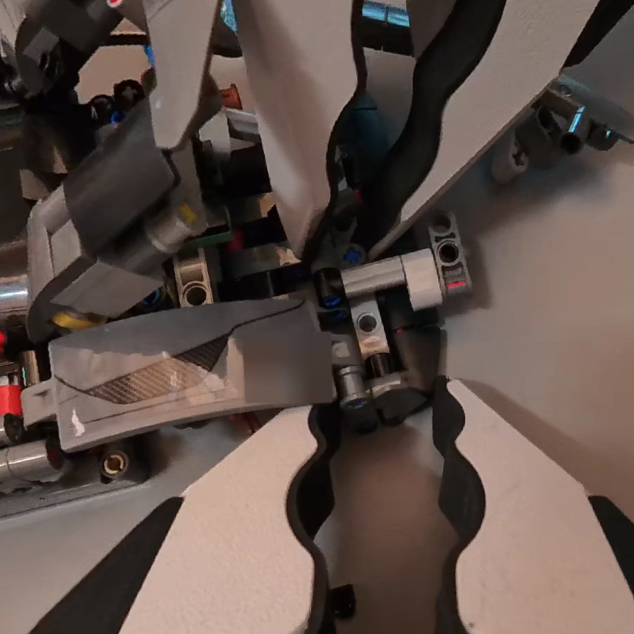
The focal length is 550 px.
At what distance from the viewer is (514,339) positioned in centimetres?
15.4

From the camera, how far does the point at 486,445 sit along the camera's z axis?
3.91 inches

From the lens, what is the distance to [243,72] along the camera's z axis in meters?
0.210

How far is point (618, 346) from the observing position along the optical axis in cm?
14.9

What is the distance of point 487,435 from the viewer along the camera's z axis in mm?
102

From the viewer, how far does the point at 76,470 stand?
0.453ft

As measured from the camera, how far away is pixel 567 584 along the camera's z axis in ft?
0.216

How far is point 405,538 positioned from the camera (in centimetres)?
13.5

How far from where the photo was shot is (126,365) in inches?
4.57
